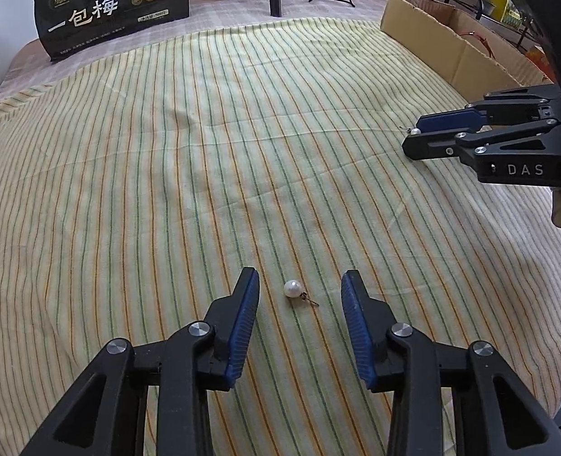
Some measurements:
<question>Which has the larger distance to the camera, the point at 515,129 or the point at 203,382?
(A) the point at 203,382 (B) the point at 515,129</question>
<answer>B</answer>
<question>how far behind the point at 287,263, depth-wise, is the point at 145,157 (inches)? Round it.</question>
<answer>1 inch</answer>
<question>From where the camera sits, does the point at 296,442 lie nearer than the point at 328,202?
(A) Yes (B) No</question>
<answer>A</answer>
<question>How far is the point at 203,382 located from the point at 287,263?
(A) 7 inches (B) 2 inches (C) 5 inches (D) 3 inches</question>
<answer>D</answer>
<question>Does the gap between the lens and the point at 220,438 exceed 9 inches?
(A) No (B) Yes</question>
<answer>A</answer>
<question>Give the 3D distance separating the point at 220,438 and the point at 515,129.
(A) 4 inches (B) 16 inches (C) 30 inches (D) 8 inches</question>
<answer>D</answer>
